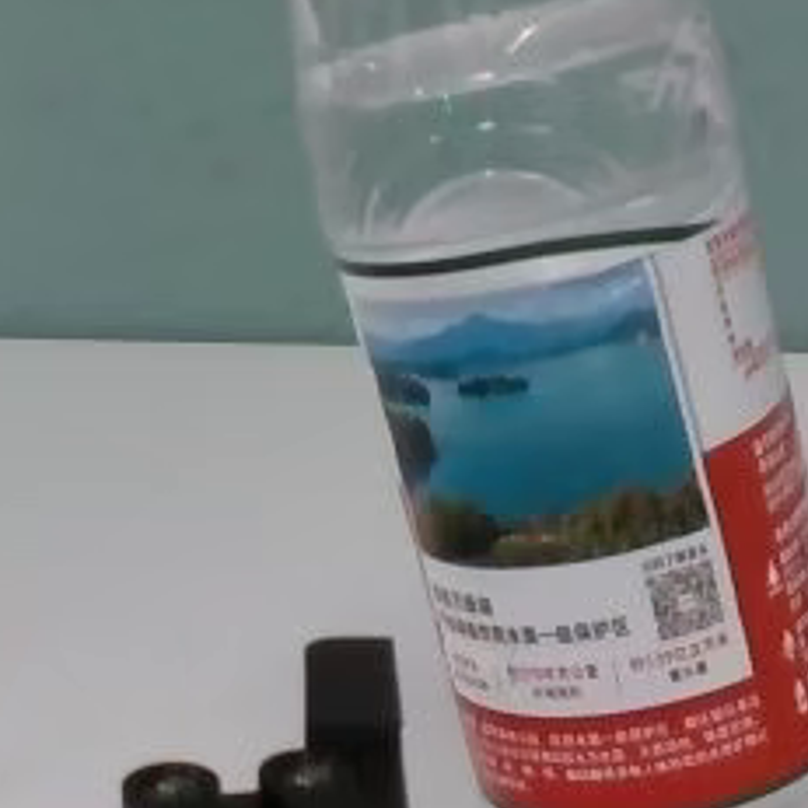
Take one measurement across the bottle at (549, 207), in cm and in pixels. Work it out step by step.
Physical span ≈ 6.0 cm
Edge pixels: (337, 254), (740, 165)
Apparent span = √((740 - 337)² + (254 - 165)²) = 413 px
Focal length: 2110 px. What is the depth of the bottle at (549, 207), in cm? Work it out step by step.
Distance from the camera = focal length · physical span / apparent span = 2110 · 6.0 / 413 = 30.7 cm
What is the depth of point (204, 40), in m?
0.79
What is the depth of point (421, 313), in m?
0.30
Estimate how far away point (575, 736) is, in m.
0.31
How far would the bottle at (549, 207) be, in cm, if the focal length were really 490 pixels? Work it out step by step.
Distance from the camera = focal length · physical span / apparent span = 490 · 6.0 / 413 = 7.1 cm
